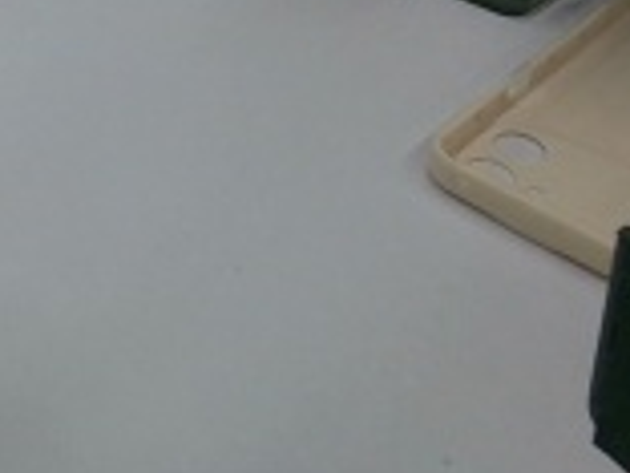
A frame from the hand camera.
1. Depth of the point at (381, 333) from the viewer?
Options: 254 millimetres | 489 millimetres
254 millimetres
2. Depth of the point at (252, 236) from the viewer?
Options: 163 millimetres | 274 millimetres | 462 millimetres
274 millimetres
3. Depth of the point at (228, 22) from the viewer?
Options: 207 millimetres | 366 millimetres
366 millimetres
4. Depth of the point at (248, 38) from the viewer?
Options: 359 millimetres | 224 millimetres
359 millimetres
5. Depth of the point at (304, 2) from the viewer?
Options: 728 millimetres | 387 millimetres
387 millimetres
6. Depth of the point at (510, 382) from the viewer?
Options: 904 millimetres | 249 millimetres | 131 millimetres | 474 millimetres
249 millimetres
